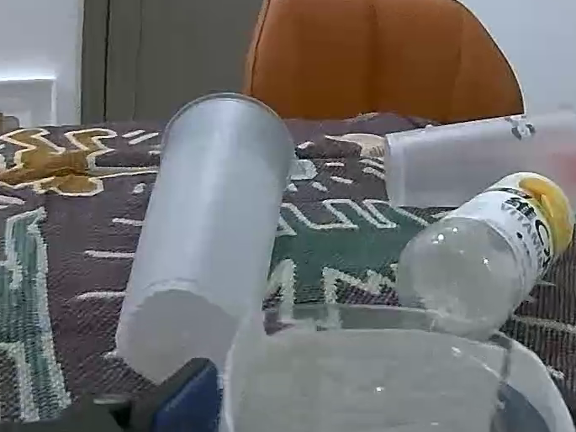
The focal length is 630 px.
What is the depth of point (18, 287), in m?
0.288
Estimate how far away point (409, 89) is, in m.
0.986
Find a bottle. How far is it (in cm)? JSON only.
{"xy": [488, 248], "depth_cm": 29.5}
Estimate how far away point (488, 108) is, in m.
0.991
